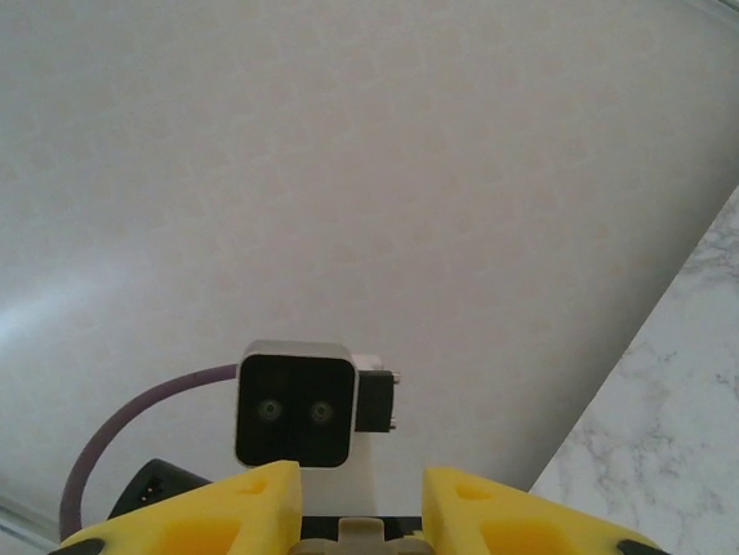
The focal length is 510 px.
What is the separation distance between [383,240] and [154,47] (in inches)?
13.72

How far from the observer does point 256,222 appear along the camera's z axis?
620 mm

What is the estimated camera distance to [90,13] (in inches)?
22.90

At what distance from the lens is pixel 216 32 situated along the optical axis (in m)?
0.582

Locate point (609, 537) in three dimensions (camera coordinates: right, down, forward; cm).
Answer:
(3.0, 3.3, 6.3)

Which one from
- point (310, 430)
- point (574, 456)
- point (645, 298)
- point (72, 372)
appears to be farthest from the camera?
point (72, 372)

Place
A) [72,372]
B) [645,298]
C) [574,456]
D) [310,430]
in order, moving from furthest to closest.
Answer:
[72,372]
[645,298]
[574,456]
[310,430]

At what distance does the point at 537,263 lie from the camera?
2.031 feet

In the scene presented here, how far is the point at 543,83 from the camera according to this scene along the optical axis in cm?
58.4

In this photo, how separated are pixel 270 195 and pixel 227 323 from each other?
17.1cm

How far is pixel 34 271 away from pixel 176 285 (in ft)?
0.613

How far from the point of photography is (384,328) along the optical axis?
64.0 cm

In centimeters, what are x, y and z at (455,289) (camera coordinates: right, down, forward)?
(10.6, 1.5, 62.7)

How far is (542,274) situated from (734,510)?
31.6 cm

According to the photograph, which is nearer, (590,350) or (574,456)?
(574,456)

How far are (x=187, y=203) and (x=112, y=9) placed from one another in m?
0.231

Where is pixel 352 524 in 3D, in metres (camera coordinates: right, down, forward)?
(-0.003, 0.042, 0.086)

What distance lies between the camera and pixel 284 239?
0.623 m

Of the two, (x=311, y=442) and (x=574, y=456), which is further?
(x=574, y=456)

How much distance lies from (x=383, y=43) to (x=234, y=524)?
595 millimetres

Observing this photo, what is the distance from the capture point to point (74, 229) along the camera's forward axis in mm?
627

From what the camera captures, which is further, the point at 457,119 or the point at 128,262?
the point at 128,262

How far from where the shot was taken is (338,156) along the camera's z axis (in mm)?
604
